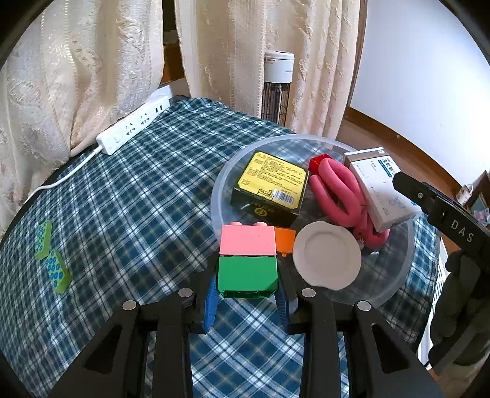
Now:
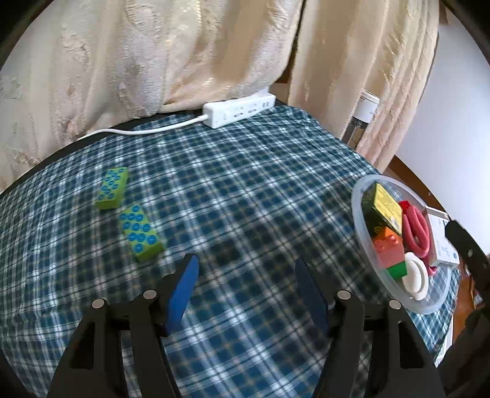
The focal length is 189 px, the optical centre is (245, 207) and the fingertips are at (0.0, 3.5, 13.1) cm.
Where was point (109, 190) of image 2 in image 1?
[40, 244]
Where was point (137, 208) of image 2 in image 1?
[53, 252]
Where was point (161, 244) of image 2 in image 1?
[69, 276]
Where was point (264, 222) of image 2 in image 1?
[132, 237]
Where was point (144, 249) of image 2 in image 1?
[57, 284]
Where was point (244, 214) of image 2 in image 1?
[118, 234]
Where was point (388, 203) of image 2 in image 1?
[273, 171]
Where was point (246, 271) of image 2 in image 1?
[118, 287]
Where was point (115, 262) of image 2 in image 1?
[50, 298]
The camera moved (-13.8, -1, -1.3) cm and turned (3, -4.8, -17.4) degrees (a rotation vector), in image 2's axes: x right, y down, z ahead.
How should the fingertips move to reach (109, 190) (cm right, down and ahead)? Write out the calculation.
Match in image 1: (40, 244)
Lens distortion: too large to triangulate
Estimated depth: about 18.8 cm
Right of the camera: about -16.8 cm
Down from the camera: about -2.0 cm
From the fingertips = (right, down, depth) - fingertips = (-16.8, -2.0, 18.8) - (0.0, 3.5, 13.1) = (-16.8, -5.5, 5.7) cm
If I closed now, would that point be between the fingertips? no
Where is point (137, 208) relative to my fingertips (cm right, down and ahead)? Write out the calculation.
Match in image 1: (53, 252)
Lens distortion: too large to triangulate
Estimated depth: about 17.9 cm
Right of the camera: about -11.6 cm
Down from the camera: about 0.1 cm
From the fingertips = (right, down, depth) - fingertips = (-11.6, 0.1, 17.9) - (0.0, 3.5, 13.1) = (-11.6, -3.4, 4.8) cm
If I closed now, would that point be between the fingertips? no
